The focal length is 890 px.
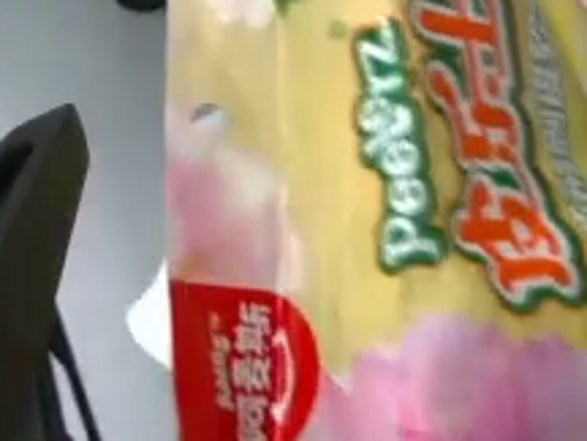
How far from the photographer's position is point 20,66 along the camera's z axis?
2.268 meters

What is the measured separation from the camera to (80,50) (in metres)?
2.099

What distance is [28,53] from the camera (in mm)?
2273

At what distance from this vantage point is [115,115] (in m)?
1.916

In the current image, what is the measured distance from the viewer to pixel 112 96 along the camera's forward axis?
76.64 inches
